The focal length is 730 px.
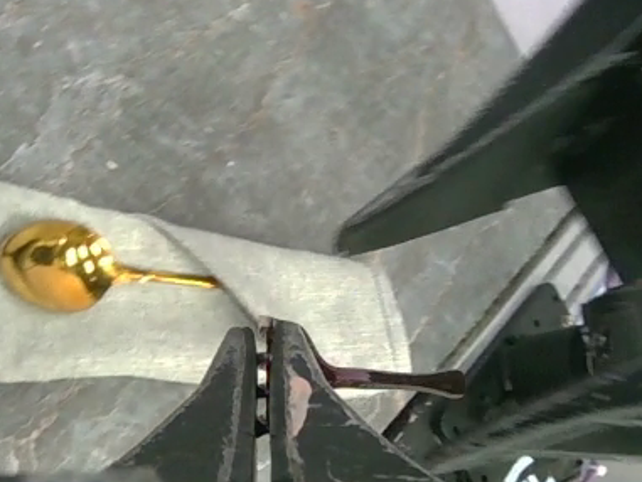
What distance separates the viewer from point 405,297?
51.2 centimetres

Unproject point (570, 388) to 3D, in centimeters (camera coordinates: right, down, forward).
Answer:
(5.7, 3.4, 17.2)

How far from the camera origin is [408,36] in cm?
60.6

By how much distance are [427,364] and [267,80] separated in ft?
0.73

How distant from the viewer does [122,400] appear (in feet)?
1.17

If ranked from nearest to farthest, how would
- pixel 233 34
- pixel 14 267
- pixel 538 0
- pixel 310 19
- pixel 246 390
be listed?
pixel 246 390 → pixel 14 267 → pixel 233 34 → pixel 310 19 → pixel 538 0

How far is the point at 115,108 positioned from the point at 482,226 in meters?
0.32

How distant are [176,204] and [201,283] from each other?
0.06 meters

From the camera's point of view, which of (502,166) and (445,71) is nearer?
(502,166)

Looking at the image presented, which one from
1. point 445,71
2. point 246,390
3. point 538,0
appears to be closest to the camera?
point 246,390

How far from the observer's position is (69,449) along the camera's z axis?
0.33 metres

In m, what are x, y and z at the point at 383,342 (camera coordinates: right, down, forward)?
(0.037, 0.062, 0.445)

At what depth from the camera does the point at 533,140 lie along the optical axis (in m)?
0.20

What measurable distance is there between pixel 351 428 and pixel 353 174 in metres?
0.43

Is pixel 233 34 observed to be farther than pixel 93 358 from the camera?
Yes

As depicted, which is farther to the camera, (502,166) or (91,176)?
(91,176)

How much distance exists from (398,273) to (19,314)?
0.28 metres

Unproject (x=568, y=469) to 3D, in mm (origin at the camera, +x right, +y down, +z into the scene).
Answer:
(192, 179, 578)

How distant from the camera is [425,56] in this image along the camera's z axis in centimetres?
61.3

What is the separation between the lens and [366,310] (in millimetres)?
447

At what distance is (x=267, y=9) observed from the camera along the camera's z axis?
0.51m

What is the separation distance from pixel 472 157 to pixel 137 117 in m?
0.26

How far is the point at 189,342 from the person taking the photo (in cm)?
36.3
